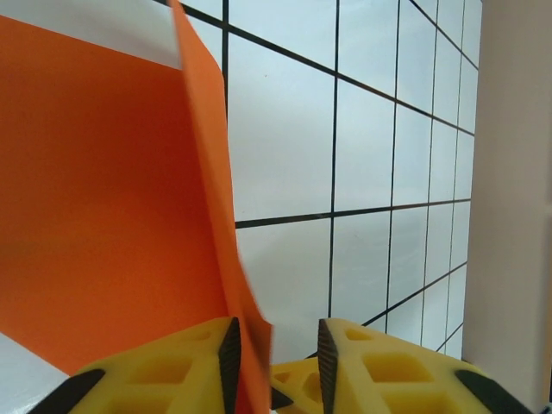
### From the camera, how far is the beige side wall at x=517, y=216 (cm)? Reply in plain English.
I'd estimate 56.2 cm.

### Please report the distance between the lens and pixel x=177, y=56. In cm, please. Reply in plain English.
Roughly 15.0 cm from the viewpoint.

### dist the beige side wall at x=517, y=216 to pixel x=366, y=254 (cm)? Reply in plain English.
Close to 42.5 cm.

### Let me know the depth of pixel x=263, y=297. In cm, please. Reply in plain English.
20.2 cm.

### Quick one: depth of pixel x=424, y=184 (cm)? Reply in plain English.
Close to 38.1 cm.

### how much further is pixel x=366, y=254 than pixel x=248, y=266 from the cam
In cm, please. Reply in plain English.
9.9 cm.

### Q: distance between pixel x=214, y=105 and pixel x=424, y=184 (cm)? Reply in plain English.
Best guess: 29.5 cm.

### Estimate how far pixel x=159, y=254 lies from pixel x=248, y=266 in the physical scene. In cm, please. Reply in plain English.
Somewhere around 5.6 cm.

